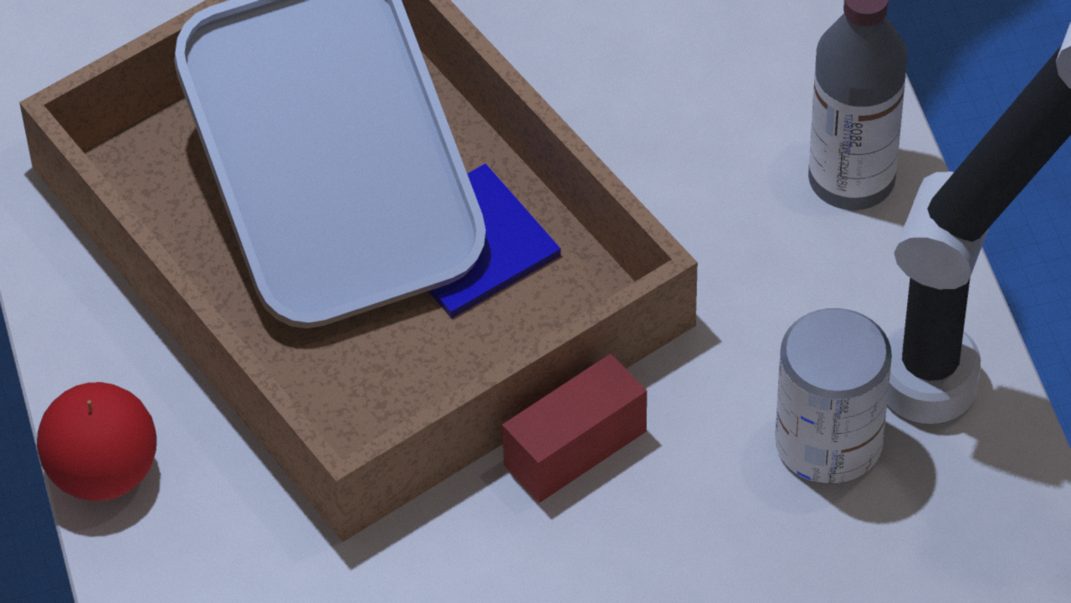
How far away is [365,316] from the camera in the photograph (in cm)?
272.0

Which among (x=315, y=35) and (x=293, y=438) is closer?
(x=293, y=438)

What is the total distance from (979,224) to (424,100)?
1.508 ft

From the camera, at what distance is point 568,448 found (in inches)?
102.50

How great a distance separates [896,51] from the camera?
8.726 feet

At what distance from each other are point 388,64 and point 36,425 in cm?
35.9

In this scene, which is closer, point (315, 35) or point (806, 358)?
point (806, 358)

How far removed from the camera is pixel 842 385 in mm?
2548

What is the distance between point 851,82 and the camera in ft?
8.721

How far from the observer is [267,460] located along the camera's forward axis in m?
2.654

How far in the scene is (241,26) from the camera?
2748mm

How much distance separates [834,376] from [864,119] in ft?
0.732

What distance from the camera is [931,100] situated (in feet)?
12.314

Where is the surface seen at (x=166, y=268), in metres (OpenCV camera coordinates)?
(-0.254, -0.023, 2.658)

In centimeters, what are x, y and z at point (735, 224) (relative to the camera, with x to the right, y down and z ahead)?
(14.3, -5.5, 276.5)

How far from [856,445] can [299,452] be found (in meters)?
0.373

